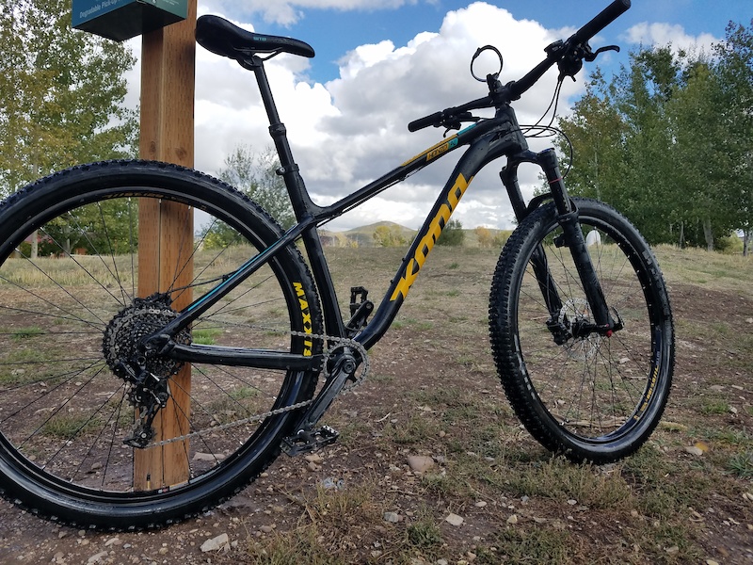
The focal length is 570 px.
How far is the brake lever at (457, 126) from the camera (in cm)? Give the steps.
Opposite edges: (442, 135), (480, 117)
True size ≈ 12.9 cm
Size in the image = sqrt((480 - 442)^2 + (135 - 117)^2) = 42 px
Depth = focal length * true size / size in the image = 570 * 12.9 / 42 = 175.1 cm
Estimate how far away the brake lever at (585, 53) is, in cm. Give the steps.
Opposite edges: (560, 79), (611, 45)
True size ≈ 14.8 cm
Size in the image = sqrt((611 - 560)^2 + (79 - 45)^2) = 61 px
Depth = focal length * true size / size in the image = 570 * 14.8 / 61 = 138.3 cm
